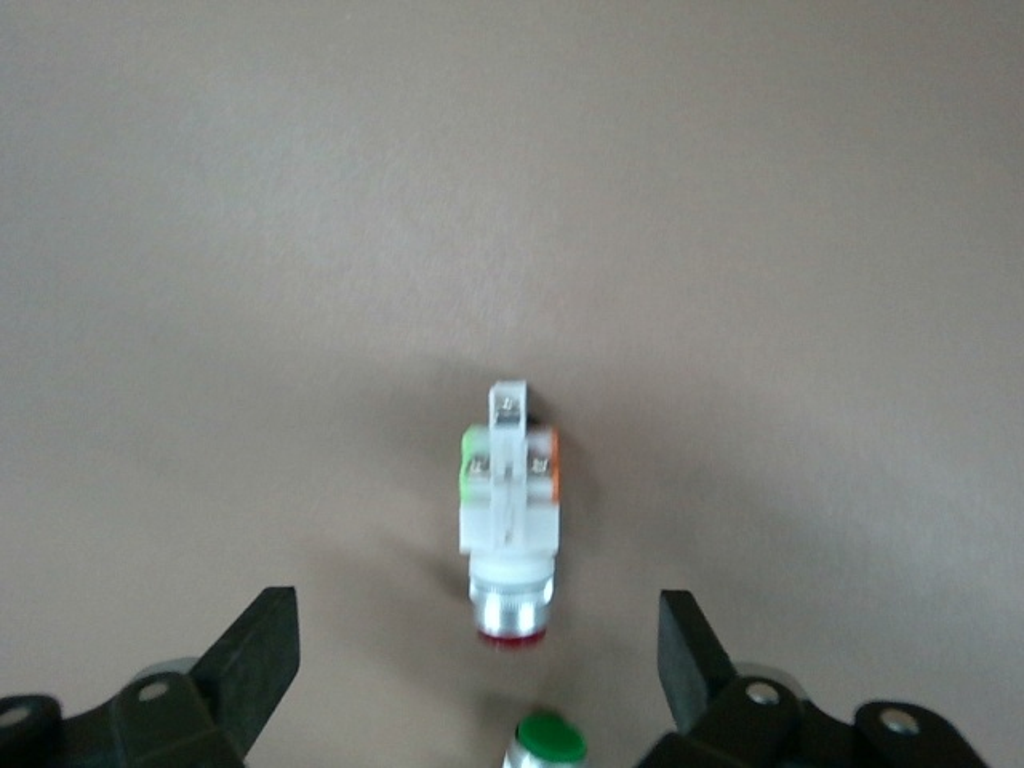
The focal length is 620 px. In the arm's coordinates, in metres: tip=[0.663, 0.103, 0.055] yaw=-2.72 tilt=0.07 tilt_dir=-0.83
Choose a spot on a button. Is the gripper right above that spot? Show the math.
Button: at (508, 506)
Spot straight below the gripper: (486, 586)
Offset right in the picture ≈ 0.007 m
Offset up in the picture ≈ 0.026 m
Picture right, in the arm's axes = (cos(yaw), sin(yaw)) = (cos(-2.72), sin(-2.72)) = (-0.912, -0.409)
Picture up, in the arm's axes = (-sin(yaw), cos(yaw)) = (0.409, -0.912)
Move = offset right * picture right + offset up * picture up = 0.007 * (-0.912, -0.409) + 0.026 * (0.409, -0.912) = (0.004, -0.027) m
New position = tip + move = (0.663, 0.103) + (0.004, -0.027) = (0.667, 0.076) m
Length of the move = sqrt(0.004^2 + (-0.027)^2) = 0.027 m
Lined up (within 0.02 m)? 0.027 >= 0.02, so no
